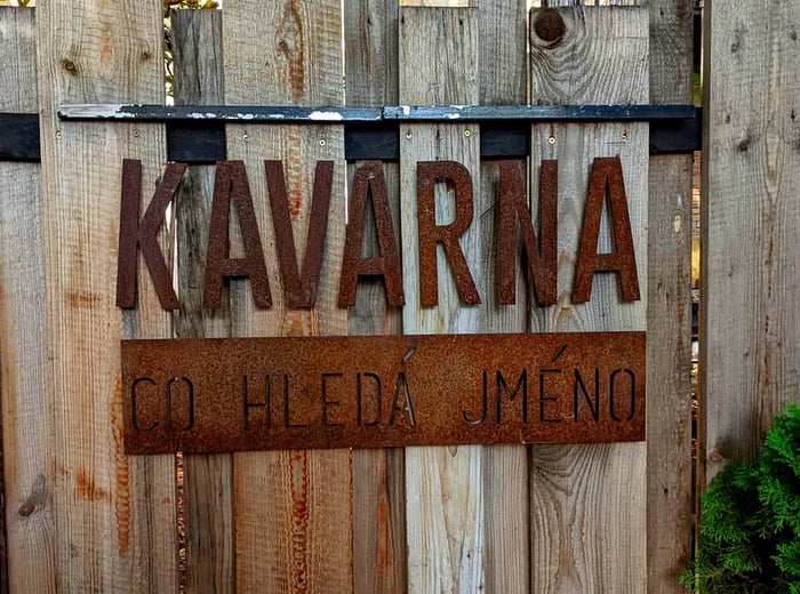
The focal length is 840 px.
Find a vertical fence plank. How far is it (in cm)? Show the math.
Position in the image: (441, 468)
Edges: (437, 11), (446, 587)
Size in pixels = sqrt((446 - 437)^2 + (587 - 11)^2) = 576 px
Real size ≈ 76.0 cm
Distance from the camera = focal length * real size / size in pixels = 840 * 76.0 / 576 = 110.8 cm
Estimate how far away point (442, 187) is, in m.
1.097
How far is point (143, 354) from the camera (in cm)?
108.4
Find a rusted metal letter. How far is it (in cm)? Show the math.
Position in the image: (144, 234)
Edges: (134, 306), (141, 161)
Size in pixels = sqrt((141 - 134)^2 + (306 - 161)^2) = 145 px
Real size ≈ 18.6 cm
Distance from the camera = focal length * real size / size in pixels = 840 * 18.6 / 145 = 107.8 cm
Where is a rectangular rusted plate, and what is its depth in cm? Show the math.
Position in the image: (383, 392)
Edges: (122, 392), (644, 387)
Size in pixels = sqrt((644 - 122)^2 + (392 - 387)^2) = 522 px
Real size ≈ 68.4 cm
Distance from the camera = focal length * real size / size in pixels = 840 * 68.4 / 522 = 110.1 cm
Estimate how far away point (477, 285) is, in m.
1.111
